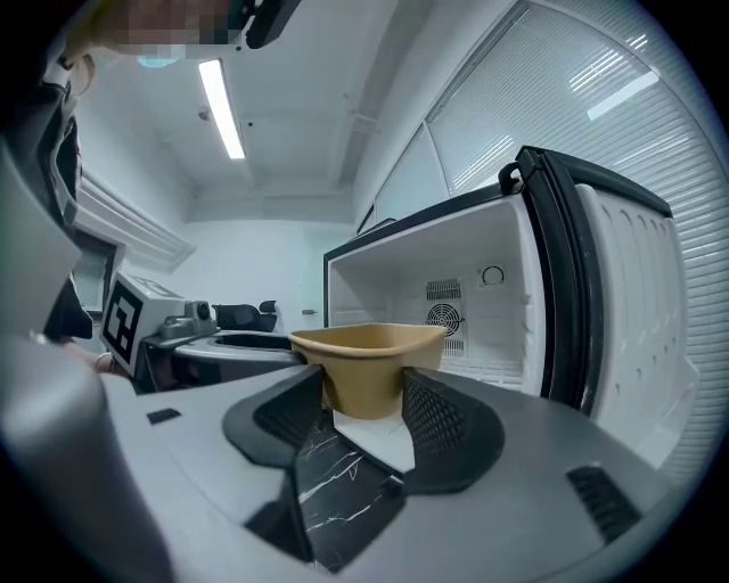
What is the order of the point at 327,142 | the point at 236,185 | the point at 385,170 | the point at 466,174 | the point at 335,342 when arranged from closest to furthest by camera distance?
1. the point at 335,342
2. the point at 466,174
3. the point at 385,170
4. the point at 327,142
5. the point at 236,185

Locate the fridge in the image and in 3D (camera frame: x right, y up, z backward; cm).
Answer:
[478, 295], at (25.4, -1.8, -34.4)

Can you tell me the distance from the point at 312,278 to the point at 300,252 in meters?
0.456

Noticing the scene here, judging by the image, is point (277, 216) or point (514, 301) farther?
point (277, 216)

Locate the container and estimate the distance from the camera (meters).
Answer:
(370,363), 0.092 meters

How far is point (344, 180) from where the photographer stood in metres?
2.827

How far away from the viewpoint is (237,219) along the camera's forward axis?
2288mm

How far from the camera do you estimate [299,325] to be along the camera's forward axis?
2355 millimetres

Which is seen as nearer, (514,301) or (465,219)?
(465,219)

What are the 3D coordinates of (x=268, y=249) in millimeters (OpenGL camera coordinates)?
(-1471, 568, -2381)

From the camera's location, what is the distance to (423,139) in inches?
38.80

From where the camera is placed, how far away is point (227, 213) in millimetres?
2243

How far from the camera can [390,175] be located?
1.536 m

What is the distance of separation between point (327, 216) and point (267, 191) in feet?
3.800

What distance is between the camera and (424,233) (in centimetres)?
24.7

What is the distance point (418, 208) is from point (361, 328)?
1.193 m

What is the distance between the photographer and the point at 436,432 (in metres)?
0.061

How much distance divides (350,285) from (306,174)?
3129 mm

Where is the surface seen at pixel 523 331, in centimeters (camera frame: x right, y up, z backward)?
(30.4, -8.6, -25.7)

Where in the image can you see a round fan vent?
(443, 323)
